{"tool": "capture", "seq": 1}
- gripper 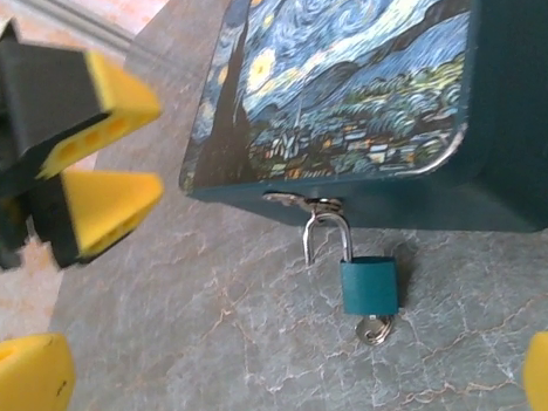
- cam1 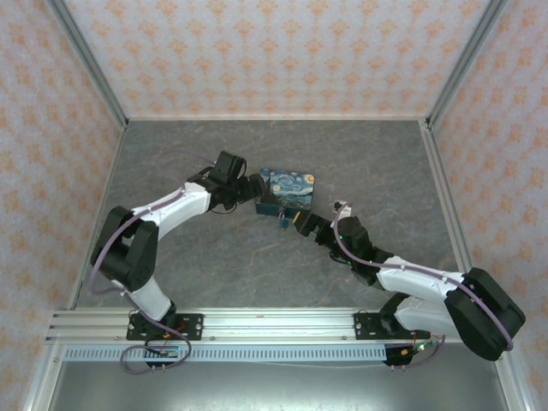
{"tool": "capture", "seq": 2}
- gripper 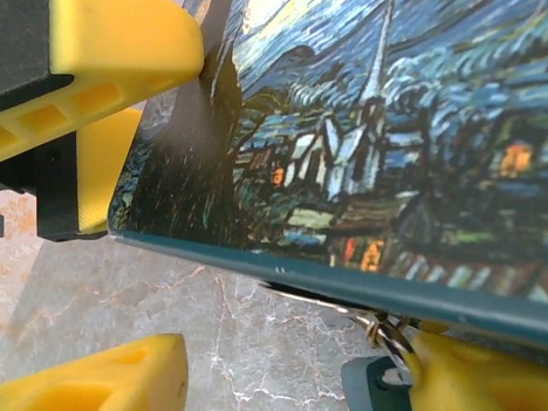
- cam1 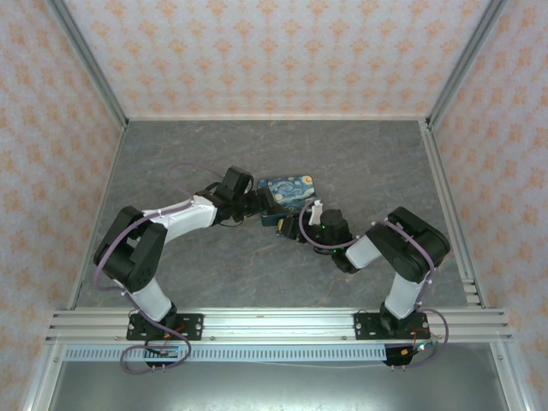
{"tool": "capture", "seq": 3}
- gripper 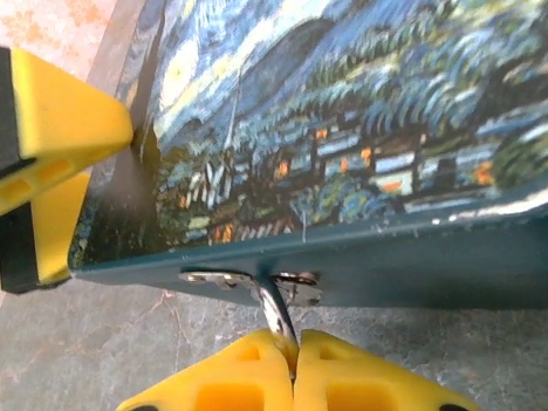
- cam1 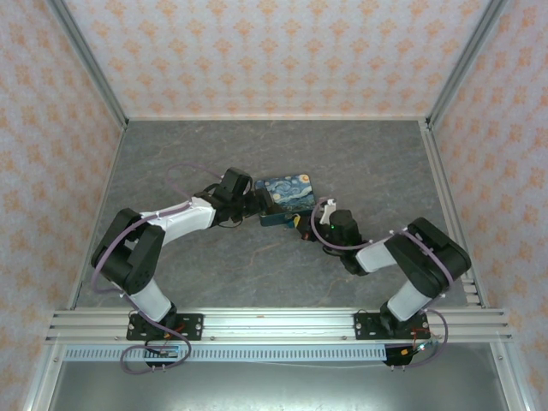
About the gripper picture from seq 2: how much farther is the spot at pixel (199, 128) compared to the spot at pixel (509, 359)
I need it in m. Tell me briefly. Around 0.023 m, I think.
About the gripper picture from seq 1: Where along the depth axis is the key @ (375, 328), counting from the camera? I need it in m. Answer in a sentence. The camera is 0.214 m from the key @ (375, 328).
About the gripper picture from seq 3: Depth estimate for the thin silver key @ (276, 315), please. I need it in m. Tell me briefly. About 0.091 m.
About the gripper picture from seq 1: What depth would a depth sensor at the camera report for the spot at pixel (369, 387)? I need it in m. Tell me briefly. Somewhere near 0.208 m.
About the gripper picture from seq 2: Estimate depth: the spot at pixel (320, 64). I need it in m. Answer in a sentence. I'd say 0.069 m.
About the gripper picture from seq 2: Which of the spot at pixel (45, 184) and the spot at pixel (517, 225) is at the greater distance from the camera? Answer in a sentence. I'd go with the spot at pixel (45, 184).
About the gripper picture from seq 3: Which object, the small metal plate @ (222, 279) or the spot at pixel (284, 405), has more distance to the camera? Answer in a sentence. I'd go with the small metal plate @ (222, 279).
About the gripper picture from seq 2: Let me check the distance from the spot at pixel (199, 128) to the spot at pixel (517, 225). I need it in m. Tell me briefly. Close to 0.075 m.
